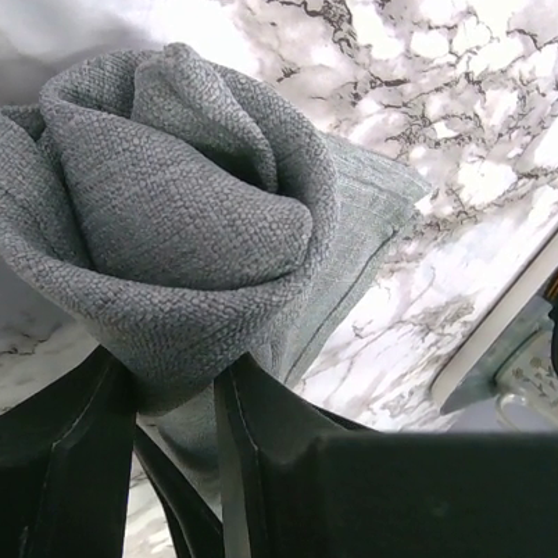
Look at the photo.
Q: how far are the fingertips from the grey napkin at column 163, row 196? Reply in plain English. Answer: Right now, the grey napkin is 6.0 centimeters from the gripper tips.
